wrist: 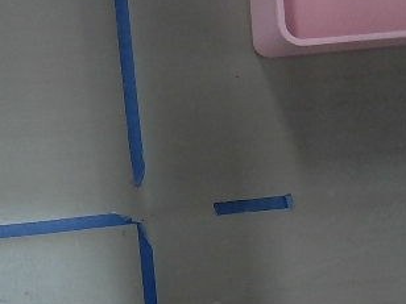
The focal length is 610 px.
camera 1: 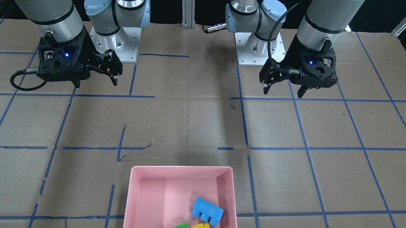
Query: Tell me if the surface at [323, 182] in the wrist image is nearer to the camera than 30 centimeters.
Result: no
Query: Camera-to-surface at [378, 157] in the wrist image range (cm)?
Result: 49.6 centimeters
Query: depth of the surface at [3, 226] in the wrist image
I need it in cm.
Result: 45.3 centimeters
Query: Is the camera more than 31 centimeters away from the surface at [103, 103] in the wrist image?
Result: yes
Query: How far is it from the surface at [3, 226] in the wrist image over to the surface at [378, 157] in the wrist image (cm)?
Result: 29.6 centimeters
